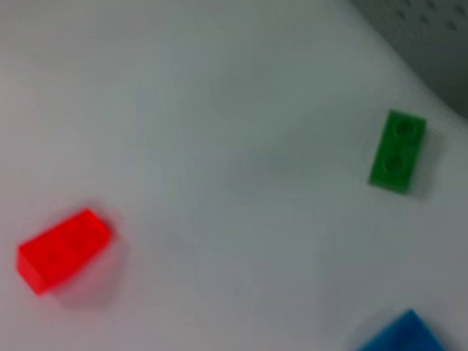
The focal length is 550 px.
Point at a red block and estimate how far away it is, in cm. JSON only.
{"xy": [52, 256], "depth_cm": 21.3}
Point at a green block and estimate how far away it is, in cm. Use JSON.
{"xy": [401, 142], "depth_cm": 22.8}
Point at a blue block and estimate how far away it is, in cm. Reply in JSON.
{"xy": [408, 334], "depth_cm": 20.9}
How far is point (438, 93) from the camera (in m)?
0.23
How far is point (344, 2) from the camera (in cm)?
25.9
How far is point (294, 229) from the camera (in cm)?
22.7
